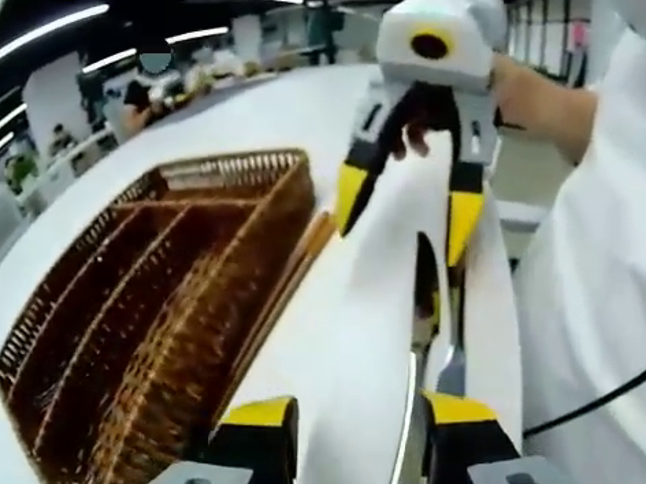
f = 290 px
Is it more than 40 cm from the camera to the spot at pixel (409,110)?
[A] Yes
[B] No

[B]

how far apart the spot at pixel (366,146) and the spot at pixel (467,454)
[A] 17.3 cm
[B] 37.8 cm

[A]

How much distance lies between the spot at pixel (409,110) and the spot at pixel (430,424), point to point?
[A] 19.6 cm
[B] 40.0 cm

[A]

